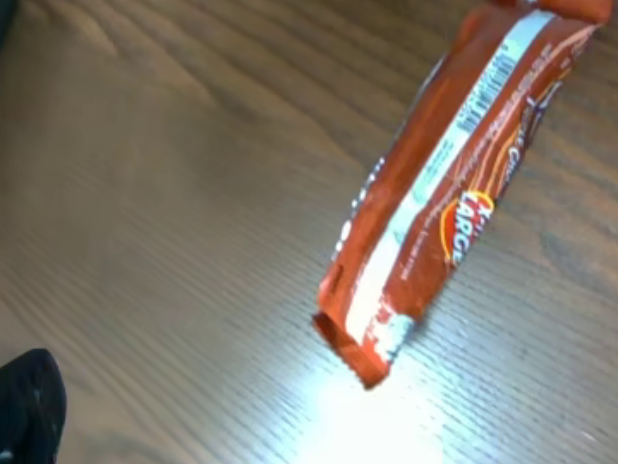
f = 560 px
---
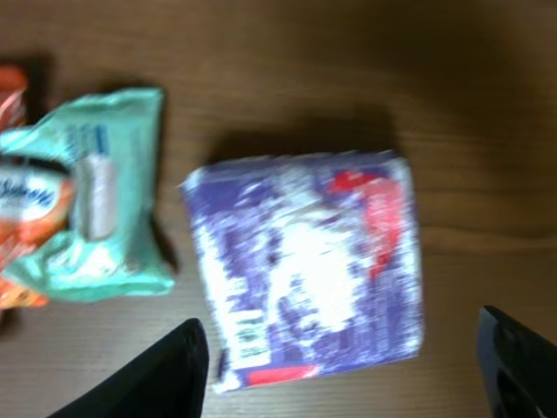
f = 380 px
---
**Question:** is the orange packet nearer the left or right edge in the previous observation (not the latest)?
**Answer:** right

